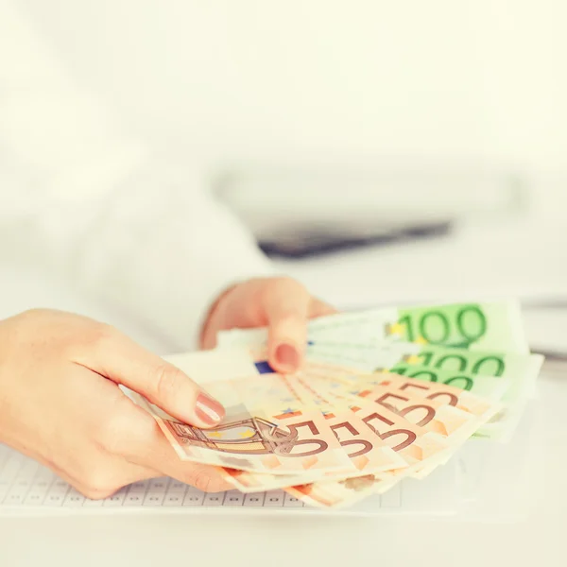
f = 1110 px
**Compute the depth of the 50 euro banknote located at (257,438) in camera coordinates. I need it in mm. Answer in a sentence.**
The camera's distance to the 50 euro banknote located at (257,438) comes out to 463 mm.

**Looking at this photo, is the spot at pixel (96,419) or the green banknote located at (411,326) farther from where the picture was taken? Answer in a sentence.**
Ranking the spot at pixel (96,419) and the green banknote located at (411,326) by depth, the farther comes out as the green banknote located at (411,326).

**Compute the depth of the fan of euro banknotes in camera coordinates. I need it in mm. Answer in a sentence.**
The scene depth at the fan of euro banknotes is 494 mm.

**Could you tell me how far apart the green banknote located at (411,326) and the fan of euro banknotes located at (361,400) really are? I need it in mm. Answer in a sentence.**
Taking depth into account, the green banknote located at (411,326) and the fan of euro banknotes located at (361,400) are 78 mm apart.

